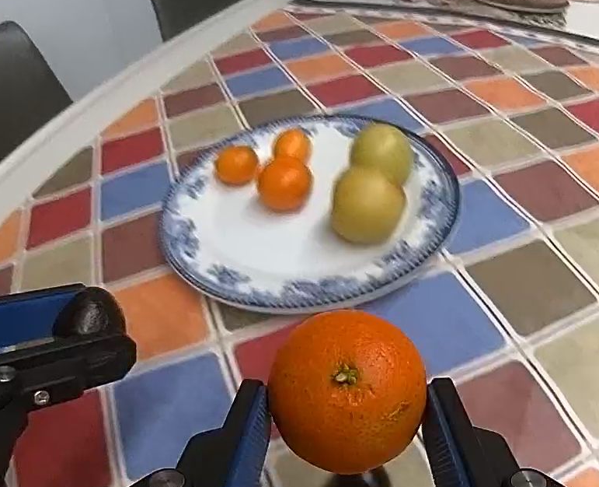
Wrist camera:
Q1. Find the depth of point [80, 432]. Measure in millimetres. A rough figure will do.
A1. 240 mm

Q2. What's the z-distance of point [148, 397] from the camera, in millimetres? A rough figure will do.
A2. 253 mm

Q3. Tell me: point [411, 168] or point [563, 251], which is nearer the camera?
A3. Point [563, 251]

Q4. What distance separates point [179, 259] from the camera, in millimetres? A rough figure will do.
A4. 312 mm

